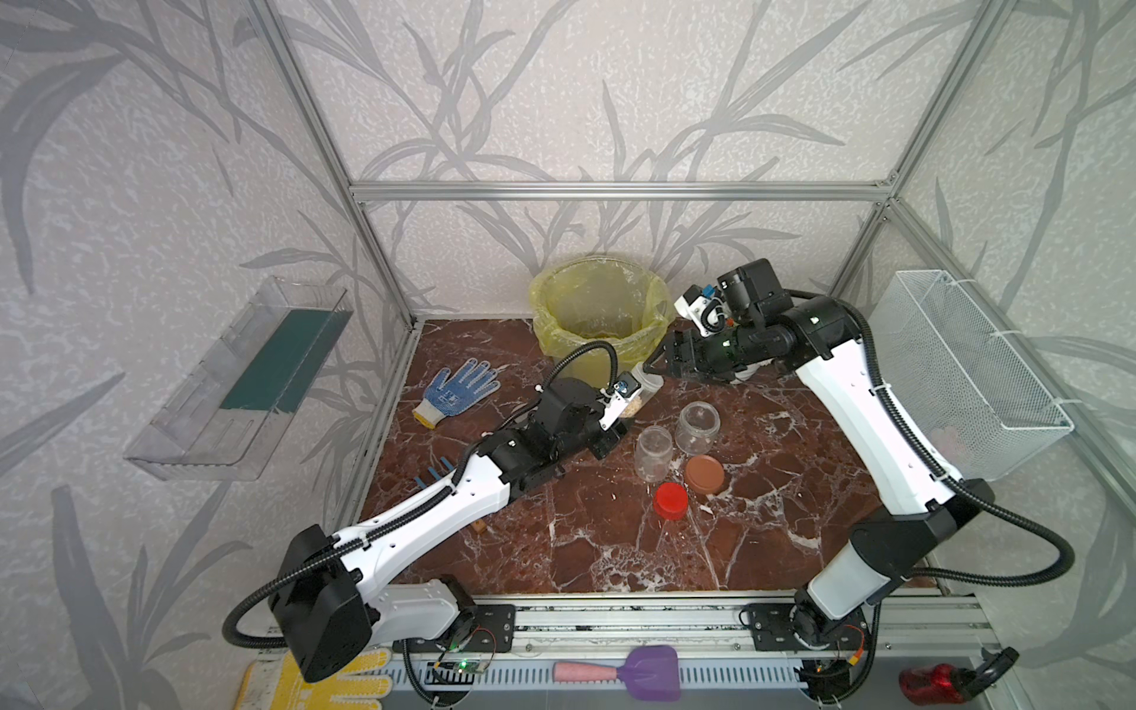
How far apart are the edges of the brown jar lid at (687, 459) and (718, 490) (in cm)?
8.7
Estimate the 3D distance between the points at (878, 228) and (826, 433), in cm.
49.4
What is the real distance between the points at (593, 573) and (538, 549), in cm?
11.4
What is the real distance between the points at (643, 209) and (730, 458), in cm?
60.4
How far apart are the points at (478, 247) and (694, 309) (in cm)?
65.7
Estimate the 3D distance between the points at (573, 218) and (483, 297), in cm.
36.0
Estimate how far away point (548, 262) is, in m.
1.133
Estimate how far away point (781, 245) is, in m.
1.105
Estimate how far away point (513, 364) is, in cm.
113.0
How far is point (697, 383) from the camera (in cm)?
69.8
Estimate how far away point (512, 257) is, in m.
1.120
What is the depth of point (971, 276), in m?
0.787
